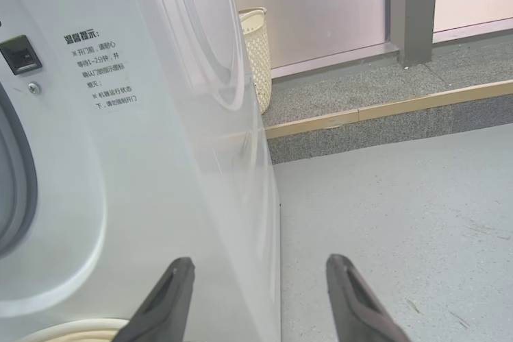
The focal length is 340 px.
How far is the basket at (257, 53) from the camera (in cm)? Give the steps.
True size ≈ 25.4 cm
Opposite edges: (251, 8), (266, 109)
Size in pixels = √((266 - 251)² + (109 - 8)²) = 102 px
Depth = focal length · true size / size in pixels = 340 · 25.4 / 102 = 84.7 cm
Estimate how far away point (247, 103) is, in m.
0.533
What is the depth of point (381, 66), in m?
1.070
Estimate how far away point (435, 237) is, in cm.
66.5
